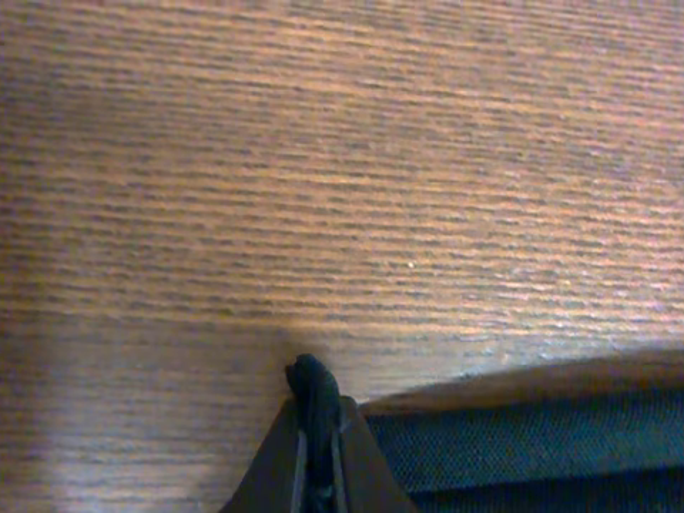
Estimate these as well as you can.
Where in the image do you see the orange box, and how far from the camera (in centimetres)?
I'd need a view that shows the orange box, and this one doesn't.
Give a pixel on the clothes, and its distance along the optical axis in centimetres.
<580, 428>, 10.6 cm
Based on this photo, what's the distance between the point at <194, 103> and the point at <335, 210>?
~3.9 cm
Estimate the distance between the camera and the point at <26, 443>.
Its depth is about 9.6 cm.
